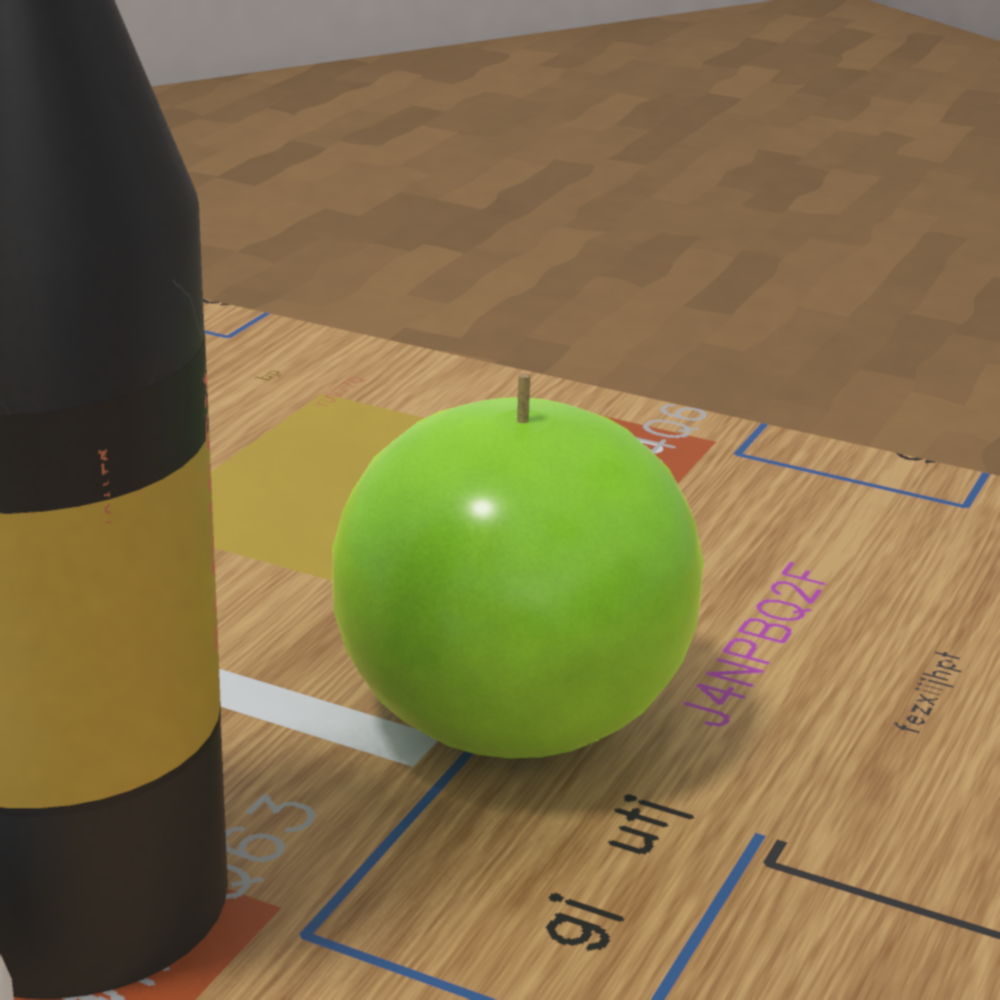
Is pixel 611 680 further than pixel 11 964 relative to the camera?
Yes

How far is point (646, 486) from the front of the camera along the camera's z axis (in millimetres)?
402

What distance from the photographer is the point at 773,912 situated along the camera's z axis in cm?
38.3

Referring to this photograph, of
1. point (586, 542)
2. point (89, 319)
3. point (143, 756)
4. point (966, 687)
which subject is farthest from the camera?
point (966, 687)

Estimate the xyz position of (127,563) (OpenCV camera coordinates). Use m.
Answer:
(-0.060, 0.010, 0.323)

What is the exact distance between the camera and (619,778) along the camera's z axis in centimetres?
42.1

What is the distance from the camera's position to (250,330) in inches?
24.87

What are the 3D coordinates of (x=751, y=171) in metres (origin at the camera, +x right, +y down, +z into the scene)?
(0.348, -0.455, 2.757)

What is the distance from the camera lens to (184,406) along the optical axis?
1.060 feet

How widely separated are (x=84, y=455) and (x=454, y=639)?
102mm

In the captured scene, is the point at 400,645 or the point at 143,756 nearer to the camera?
the point at 143,756

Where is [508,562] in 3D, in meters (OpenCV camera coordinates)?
(0.002, 0.012, 0.384)

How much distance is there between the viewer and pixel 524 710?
39.4cm

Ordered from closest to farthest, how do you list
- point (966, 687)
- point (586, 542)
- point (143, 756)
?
point (143, 756) → point (586, 542) → point (966, 687)

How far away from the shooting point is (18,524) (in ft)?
1.022

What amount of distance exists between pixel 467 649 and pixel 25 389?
11.7 cm

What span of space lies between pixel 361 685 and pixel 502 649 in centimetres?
7.2

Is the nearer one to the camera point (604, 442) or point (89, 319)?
point (89, 319)

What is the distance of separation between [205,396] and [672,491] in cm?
11.4

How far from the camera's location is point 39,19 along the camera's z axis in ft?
0.952

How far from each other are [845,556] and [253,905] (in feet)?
0.651

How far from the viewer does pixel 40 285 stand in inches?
11.61

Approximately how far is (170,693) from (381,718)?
0.103 metres
